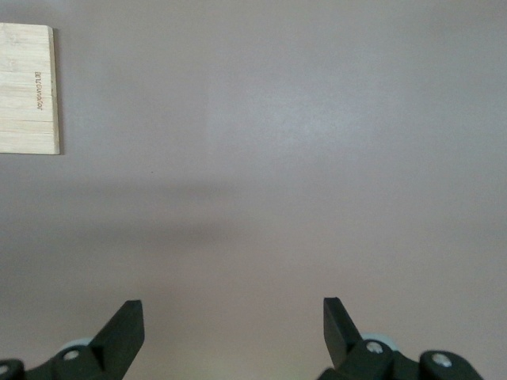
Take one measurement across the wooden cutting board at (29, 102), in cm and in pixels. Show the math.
True span: about 23.8 cm
Edges: (29, 24), (29, 153)
Span in the image = 153 - 24 = 129 px
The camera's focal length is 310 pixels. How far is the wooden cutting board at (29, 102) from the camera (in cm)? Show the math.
Depth = focal length * true span / span in the image = 310 * 23.8 / 129 = 57.2 cm
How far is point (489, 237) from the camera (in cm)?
65.8
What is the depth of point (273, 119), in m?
0.612
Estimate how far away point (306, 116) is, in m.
0.612
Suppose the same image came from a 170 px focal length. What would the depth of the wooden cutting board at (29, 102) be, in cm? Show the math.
Depth = focal length * true span / span in the image = 170 * 23.8 / 129 = 31.4 cm
